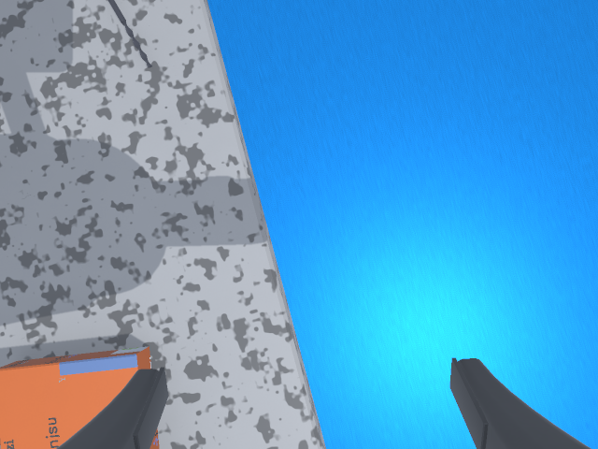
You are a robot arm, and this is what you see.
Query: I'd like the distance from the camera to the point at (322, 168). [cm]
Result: 96.2
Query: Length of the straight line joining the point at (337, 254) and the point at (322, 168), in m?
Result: 0.160
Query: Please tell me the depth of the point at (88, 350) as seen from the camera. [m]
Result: 0.277
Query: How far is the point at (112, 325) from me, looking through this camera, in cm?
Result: 27.7
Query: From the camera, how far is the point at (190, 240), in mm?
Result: 278
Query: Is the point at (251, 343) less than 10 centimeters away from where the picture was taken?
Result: no
